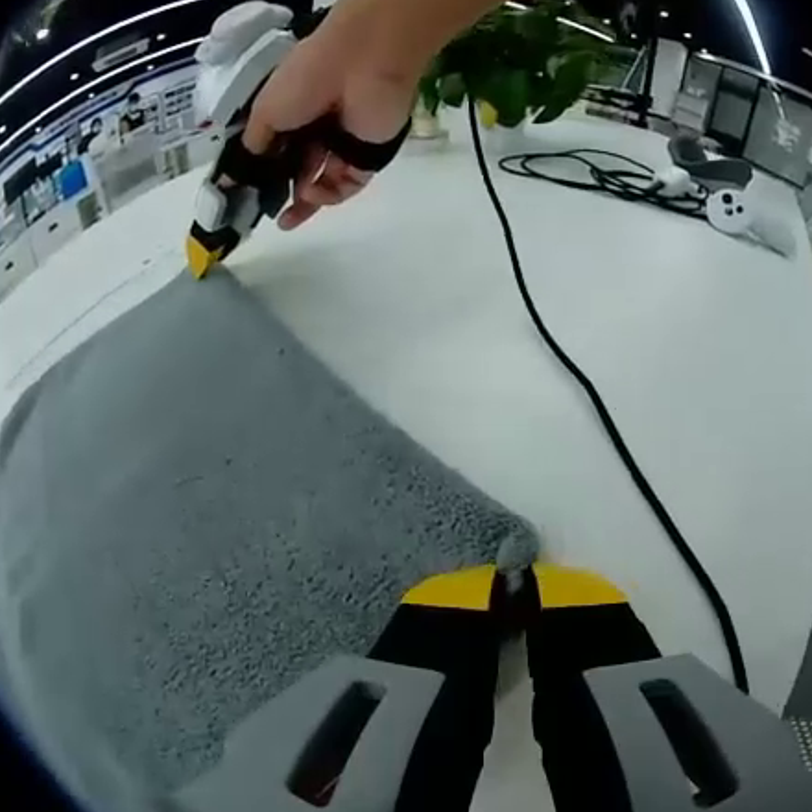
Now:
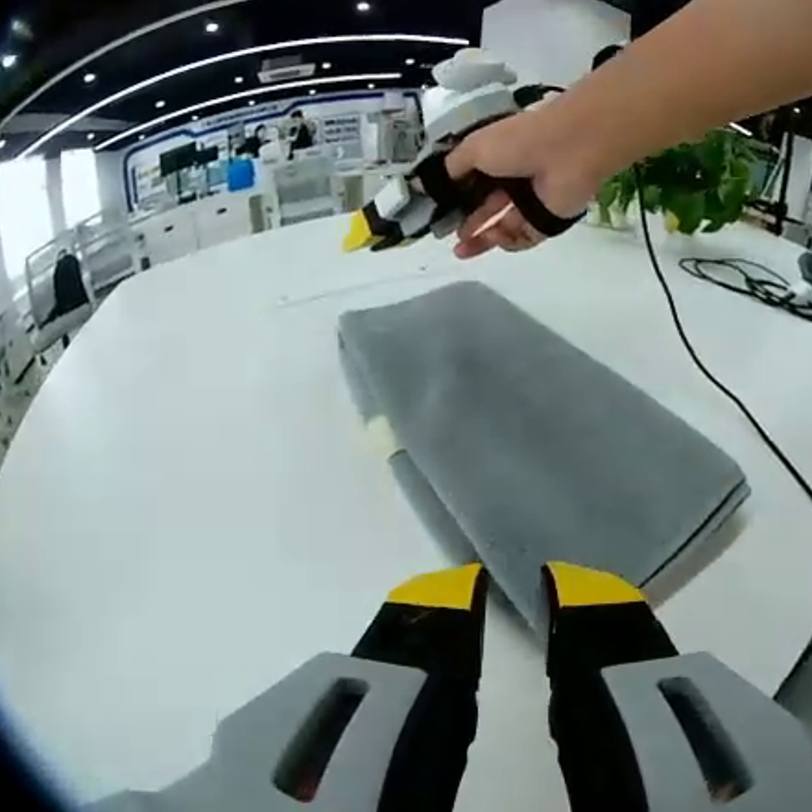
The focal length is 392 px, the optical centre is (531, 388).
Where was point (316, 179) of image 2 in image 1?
[148, 158]
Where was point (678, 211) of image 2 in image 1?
[494, 100]
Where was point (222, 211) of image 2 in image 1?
[53, 227]
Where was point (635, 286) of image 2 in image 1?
[415, 204]
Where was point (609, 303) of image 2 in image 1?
[359, 240]
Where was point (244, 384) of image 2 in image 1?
out of view
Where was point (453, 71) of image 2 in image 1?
moved
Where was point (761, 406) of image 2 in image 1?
[609, 394]
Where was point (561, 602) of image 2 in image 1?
on the gripper
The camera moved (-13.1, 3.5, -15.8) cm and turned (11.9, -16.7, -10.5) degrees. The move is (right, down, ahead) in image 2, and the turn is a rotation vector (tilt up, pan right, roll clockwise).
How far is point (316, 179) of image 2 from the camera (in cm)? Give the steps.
In image 1: (148, 158)
Lens distortion: too large to triangulate
Depth by eye ≈ 201.5 cm
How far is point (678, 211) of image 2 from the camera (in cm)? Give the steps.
In image 1: (494, 100)
Lens distortion: too large to triangulate
Depth by eye ≈ 65.9 cm
